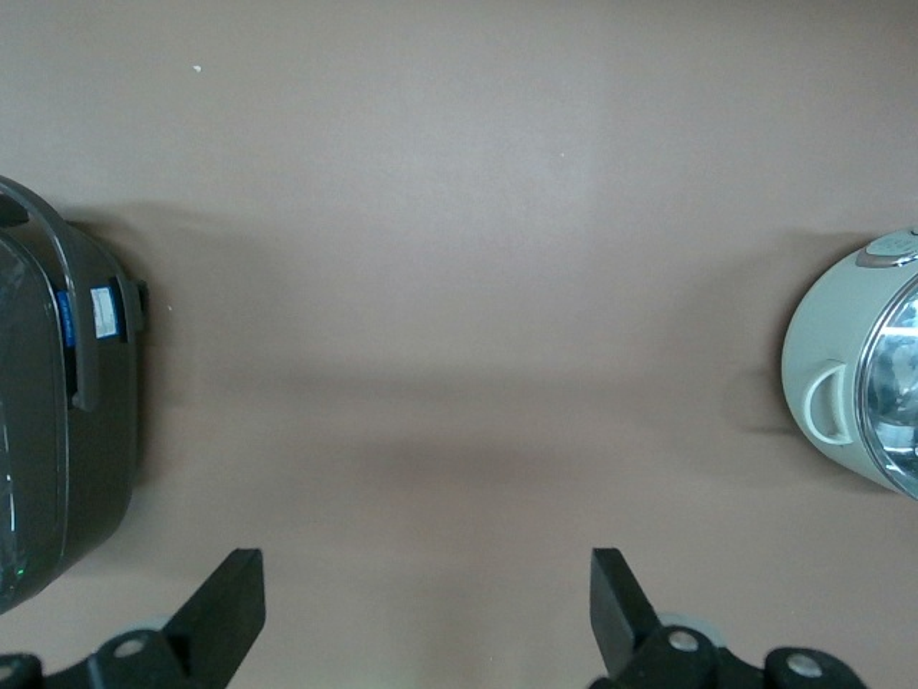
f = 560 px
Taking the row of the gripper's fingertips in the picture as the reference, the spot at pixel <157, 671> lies below it.
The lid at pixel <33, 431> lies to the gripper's left.
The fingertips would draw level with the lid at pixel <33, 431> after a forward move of 0.26 m.
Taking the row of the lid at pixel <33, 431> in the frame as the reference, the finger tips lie below it.
